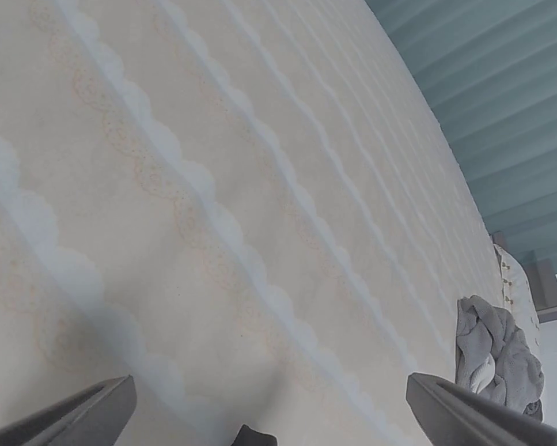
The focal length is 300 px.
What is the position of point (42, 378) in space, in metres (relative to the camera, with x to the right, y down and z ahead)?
(-0.082, 0.054, 0.079)

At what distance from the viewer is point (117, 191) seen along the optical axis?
124 mm

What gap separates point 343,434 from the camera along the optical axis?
171 millimetres

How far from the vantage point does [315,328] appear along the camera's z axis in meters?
0.185

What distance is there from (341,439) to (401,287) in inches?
6.79

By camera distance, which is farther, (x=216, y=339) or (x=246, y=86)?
(x=246, y=86)

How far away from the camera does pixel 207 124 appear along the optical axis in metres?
0.175

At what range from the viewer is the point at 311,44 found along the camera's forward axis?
0.342 m

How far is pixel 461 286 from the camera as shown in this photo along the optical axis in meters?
0.491

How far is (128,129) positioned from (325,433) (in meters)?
0.209

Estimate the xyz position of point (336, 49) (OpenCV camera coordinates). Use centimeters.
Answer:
(8.7, -25.6, 40.4)

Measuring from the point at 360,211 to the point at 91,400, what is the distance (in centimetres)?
25.6

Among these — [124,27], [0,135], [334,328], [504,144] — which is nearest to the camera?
[0,135]

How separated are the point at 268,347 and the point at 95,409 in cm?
10.2

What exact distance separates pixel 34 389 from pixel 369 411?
0.214m

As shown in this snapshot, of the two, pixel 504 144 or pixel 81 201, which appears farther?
pixel 504 144

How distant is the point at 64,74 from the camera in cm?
11.8

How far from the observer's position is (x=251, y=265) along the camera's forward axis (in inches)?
6.47

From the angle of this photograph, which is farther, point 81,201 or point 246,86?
point 246,86

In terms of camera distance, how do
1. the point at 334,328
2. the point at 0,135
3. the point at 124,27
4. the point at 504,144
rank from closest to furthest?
the point at 0,135 → the point at 124,27 → the point at 334,328 → the point at 504,144

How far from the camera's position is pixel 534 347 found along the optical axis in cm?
70.1

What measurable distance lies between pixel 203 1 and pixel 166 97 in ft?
0.418

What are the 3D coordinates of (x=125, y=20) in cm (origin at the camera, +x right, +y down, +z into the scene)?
(-9.4, -12.8, 15.3)
